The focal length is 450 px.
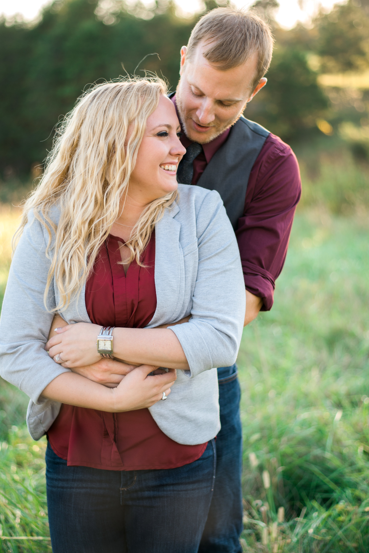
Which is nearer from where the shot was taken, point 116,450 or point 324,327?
point 116,450

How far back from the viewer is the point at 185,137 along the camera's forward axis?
6.26 feet

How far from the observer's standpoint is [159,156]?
5.25 feet

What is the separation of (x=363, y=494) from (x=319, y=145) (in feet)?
59.8

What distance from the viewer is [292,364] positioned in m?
3.97

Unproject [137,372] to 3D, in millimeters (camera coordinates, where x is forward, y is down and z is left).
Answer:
(1467, 316, 153)

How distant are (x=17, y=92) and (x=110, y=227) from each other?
2368cm

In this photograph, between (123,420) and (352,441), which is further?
(352,441)

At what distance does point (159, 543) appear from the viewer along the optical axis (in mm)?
1463

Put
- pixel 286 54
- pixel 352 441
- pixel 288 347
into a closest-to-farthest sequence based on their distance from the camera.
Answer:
pixel 352 441 < pixel 288 347 < pixel 286 54

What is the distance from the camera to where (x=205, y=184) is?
188cm

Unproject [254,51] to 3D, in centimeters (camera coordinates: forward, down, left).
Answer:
(178, -90, -28)

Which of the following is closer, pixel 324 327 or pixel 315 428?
pixel 315 428

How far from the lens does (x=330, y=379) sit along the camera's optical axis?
3.59 meters

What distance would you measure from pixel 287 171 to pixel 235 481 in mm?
1382

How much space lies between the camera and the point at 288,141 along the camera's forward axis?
20477mm

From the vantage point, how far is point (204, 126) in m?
1.84

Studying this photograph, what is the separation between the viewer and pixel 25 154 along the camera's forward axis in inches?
844

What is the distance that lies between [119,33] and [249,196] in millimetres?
20029

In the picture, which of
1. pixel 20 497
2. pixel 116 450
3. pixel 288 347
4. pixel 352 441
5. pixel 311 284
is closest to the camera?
pixel 116 450

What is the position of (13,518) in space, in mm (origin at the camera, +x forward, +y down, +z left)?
(2118, 1146, 811)

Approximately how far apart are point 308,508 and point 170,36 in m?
19.8

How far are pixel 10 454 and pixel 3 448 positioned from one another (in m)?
0.17
